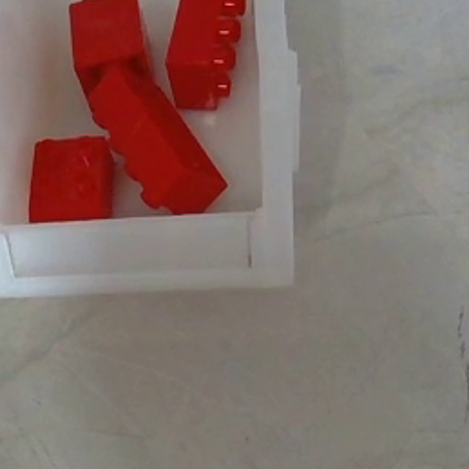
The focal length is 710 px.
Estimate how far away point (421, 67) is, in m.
0.315
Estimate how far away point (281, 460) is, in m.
0.264
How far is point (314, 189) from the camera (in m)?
0.303
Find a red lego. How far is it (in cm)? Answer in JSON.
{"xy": [207, 31], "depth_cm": 30.4}
